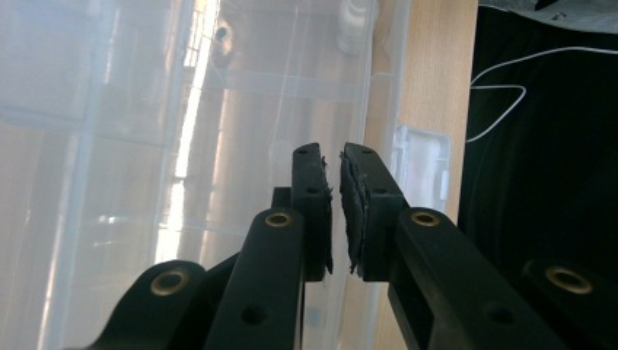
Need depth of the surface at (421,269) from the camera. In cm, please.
6.0 centimeters
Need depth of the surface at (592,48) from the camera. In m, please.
0.258 meters
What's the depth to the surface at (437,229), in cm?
6.9 centimeters
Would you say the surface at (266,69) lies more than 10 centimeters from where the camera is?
yes
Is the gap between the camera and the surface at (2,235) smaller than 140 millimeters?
no
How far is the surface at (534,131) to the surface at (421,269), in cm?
28.1 centimeters
